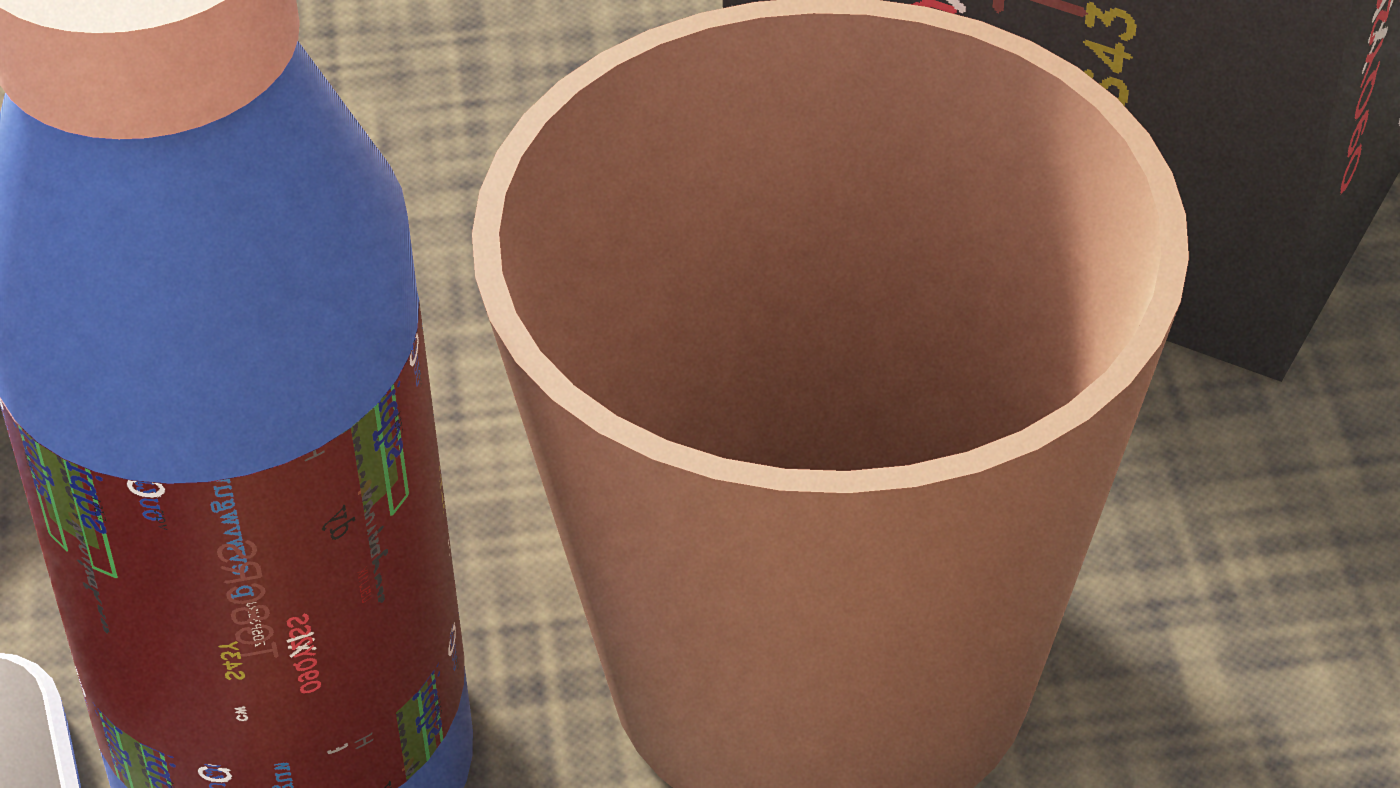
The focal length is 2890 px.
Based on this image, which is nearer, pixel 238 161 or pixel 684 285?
pixel 238 161

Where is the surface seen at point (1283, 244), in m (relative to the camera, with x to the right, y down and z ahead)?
(0.079, -0.020, 0.393)

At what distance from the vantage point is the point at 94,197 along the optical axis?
0.917 ft

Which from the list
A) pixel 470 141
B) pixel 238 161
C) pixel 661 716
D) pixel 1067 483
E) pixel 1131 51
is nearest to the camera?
pixel 238 161

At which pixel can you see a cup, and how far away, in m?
(831, 328), 0.375 m

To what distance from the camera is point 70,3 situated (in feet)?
0.88

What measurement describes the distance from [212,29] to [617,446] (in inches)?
2.46

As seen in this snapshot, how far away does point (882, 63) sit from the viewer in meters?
0.35

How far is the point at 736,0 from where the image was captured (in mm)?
414

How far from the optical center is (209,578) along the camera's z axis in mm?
309

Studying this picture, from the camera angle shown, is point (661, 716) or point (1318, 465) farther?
point (1318, 465)

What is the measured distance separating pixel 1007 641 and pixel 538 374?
0.07 metres

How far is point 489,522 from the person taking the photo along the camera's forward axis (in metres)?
0.40

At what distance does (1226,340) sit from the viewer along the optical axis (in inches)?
16.15

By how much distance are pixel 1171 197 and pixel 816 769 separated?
0.263 feet

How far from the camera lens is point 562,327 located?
0.35 m

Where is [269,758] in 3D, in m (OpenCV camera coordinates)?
(-0.050, 0.042, 0.333)
